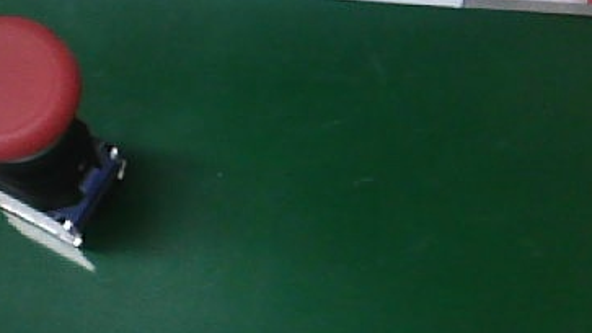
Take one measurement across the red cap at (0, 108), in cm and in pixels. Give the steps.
True span ≈ 3.5 cm
Edges: (0, 17), (0, 160)
Apparent span = 160 - 17 = 143 px
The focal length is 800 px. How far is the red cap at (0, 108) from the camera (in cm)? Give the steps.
Distance from the camera = focal length * true span / apparent span = 800 * 3.5 / 143 = 19.6 cm
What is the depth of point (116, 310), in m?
0.26
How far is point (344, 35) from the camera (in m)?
0.29
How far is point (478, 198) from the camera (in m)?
0.27
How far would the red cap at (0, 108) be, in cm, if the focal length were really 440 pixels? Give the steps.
Distance from the camera = focal length * true span / apparent span = 440 * 3.5 / 143 = 10.8 cm
